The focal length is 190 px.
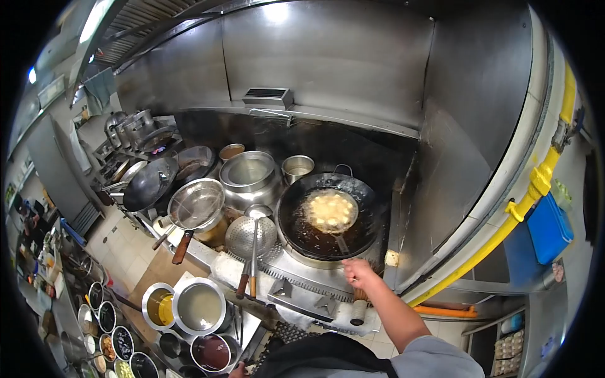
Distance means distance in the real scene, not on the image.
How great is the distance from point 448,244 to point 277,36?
1.25 m

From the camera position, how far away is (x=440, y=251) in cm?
40.6

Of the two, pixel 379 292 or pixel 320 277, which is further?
pixel 320 277

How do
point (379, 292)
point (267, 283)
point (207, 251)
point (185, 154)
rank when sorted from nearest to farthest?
point (379, 292)
point (267, 283)
point (207, 251)
point (185, 154)

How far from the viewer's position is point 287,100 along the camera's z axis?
955 millimetres

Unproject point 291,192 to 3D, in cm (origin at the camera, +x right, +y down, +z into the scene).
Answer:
(-5.3, -1.7, 88.3)

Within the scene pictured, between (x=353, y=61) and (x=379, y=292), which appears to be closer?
(x=379, y=292)

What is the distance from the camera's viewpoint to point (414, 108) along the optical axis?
0.80m

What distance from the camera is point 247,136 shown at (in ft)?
3.68

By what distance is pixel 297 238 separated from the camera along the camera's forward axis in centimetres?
76.4

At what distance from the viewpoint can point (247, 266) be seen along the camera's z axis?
2.269 ft

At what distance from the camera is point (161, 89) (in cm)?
119.1

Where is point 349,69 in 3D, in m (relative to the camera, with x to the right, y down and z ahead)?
(0.240, -0.653, 0.821)

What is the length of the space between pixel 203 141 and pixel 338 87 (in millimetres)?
976

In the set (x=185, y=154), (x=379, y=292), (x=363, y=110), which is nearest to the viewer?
(x=379, y=292)

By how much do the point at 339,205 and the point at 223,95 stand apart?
1028 millimetres

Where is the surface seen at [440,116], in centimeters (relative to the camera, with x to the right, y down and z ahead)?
(46.6, -27.3, 49.5)

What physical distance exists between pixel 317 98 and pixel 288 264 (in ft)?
2.83

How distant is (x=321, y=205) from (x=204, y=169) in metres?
0.70

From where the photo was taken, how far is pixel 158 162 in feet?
3.20

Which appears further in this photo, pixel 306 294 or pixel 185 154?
pixel 185 154

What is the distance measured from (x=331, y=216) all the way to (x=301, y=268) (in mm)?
256

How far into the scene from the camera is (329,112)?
3.062 feet
